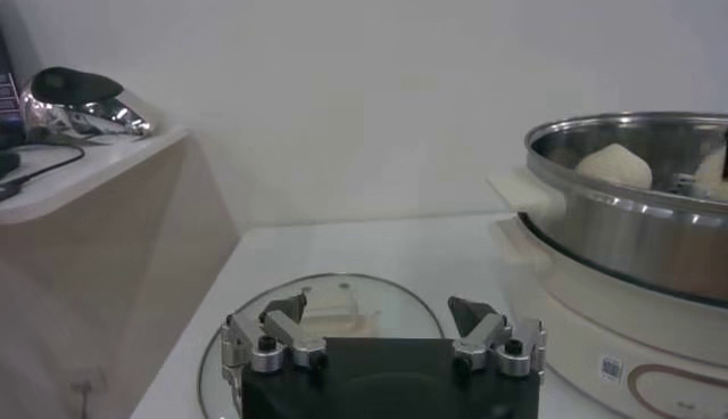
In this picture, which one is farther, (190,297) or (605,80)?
(190,297)

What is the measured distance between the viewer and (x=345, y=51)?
23.90 inches

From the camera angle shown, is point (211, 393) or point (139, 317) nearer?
point (211, 393)

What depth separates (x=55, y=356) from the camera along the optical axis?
906mm

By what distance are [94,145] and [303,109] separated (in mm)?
320

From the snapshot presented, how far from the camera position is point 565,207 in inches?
12.05

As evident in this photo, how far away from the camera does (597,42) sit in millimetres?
593

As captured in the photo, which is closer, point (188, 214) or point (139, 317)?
point (188, 214)

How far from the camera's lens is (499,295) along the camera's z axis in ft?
1.64

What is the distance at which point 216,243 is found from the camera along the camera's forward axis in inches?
30.01

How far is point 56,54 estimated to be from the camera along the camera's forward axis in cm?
61.4

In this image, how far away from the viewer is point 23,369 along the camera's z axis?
36.48 inches

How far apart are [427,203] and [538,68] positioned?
0.29 meters

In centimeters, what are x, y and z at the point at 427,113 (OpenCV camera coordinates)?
(10.6, -16.8, 64.6)

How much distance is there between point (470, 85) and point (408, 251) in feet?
0.96

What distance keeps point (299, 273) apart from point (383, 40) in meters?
0.39

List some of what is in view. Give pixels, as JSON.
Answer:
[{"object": "cover", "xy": [330, 298]}]

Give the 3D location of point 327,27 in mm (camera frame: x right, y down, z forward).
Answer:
(-62, -290, 591)
